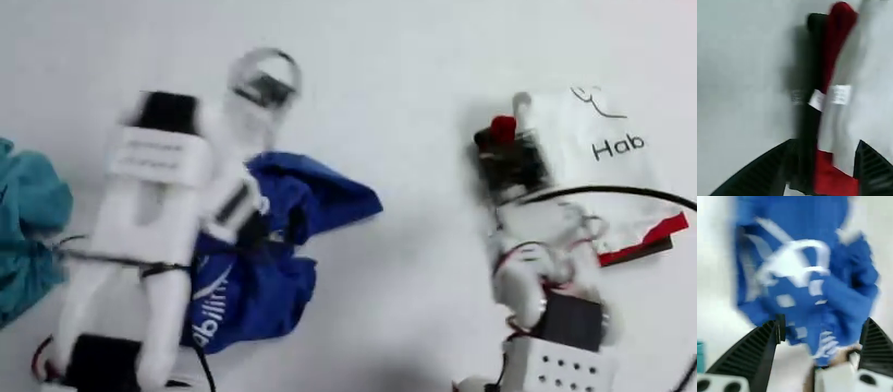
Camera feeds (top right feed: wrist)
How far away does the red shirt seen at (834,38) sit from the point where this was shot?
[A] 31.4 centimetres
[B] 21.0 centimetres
B
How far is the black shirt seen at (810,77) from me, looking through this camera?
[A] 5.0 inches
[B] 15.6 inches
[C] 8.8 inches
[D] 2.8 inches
C
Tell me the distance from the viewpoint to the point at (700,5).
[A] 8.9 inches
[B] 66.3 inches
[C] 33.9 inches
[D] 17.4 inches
A
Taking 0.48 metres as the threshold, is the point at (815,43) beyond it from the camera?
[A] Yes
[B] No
B
